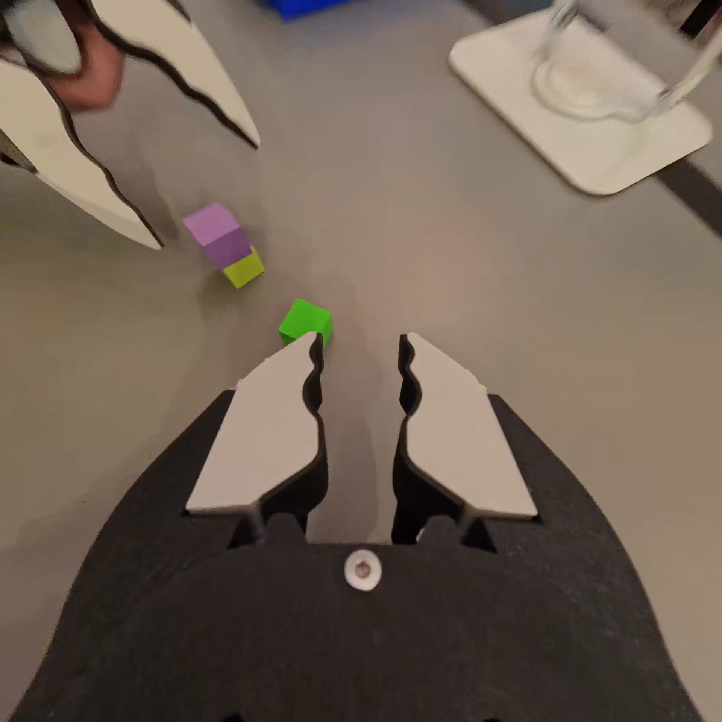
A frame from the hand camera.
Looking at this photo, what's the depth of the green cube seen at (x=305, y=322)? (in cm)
19 cm.
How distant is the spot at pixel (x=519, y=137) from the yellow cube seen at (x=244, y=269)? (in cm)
28 cm.
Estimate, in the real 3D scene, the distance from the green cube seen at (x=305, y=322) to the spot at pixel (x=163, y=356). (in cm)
10 cm.
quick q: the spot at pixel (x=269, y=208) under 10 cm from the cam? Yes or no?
No.
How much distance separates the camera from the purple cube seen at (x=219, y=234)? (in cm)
18 cm.
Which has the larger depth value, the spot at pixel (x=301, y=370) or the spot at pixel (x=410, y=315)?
The spot at pixel (x=410, y=315).
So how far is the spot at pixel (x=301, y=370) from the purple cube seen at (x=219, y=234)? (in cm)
13 cm.
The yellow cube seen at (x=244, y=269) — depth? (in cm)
21 cm.
